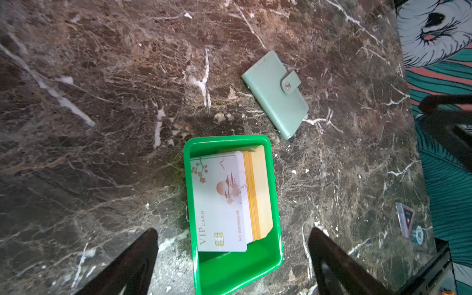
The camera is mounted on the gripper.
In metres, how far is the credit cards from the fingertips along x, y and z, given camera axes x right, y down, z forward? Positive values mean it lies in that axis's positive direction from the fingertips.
[-0.011, 0.005, 0.071]
